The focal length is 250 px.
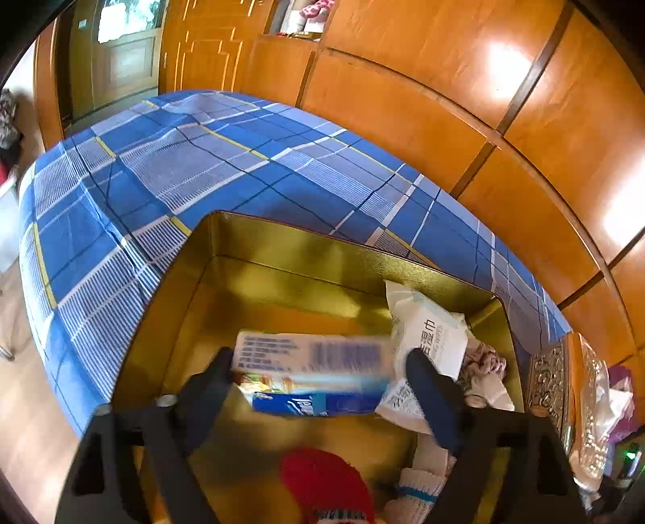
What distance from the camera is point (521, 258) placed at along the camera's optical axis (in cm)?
39.1

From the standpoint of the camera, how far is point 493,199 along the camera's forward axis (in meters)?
0.37

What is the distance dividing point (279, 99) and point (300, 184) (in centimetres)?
37.2

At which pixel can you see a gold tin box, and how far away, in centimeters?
(282,250), 18.7 centimeters

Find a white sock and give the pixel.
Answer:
(419, 484)

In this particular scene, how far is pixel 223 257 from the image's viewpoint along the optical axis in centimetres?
19.3

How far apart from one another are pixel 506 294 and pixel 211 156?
18.07 inches

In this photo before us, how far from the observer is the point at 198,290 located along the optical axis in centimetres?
17.4

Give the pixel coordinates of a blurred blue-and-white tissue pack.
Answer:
(315, 375)

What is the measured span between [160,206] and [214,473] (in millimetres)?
242

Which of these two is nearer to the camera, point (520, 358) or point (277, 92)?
point (520, 358)

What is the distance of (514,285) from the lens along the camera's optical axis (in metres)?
0.31

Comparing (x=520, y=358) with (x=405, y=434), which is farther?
(x=520, y=358)

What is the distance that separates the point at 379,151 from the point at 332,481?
18.66 inches

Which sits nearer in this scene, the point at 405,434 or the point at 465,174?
the point at 405,434

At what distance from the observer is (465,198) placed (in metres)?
0.40

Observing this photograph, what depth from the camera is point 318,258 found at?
19.2cm

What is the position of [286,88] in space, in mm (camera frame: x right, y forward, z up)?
(-78, 438, 443)

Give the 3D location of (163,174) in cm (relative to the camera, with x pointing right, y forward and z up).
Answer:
(-18.9, 23.5, 12.8)

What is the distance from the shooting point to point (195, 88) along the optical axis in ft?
3.02
